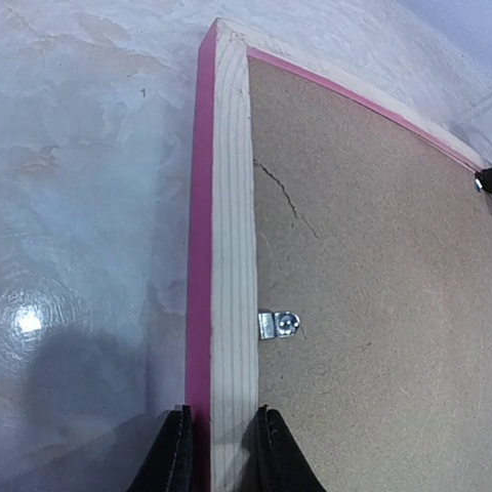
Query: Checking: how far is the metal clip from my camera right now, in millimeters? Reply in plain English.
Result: In camera coordinates, the metal clip has a depth of 113 mm.
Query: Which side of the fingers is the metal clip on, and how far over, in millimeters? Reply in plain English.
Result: The left/right displacement of the metal clip relative to the tool tip is 17 mm to the right.
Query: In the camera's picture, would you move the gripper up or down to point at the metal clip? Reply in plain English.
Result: Going by the hand-eye camera, the hand must shift toward the metal clip up.
